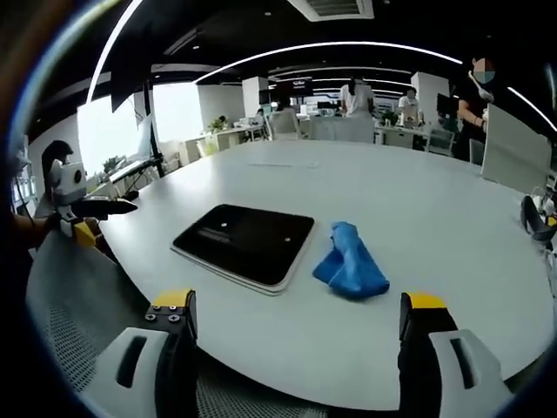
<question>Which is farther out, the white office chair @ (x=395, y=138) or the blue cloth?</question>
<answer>the white office chair</answer>
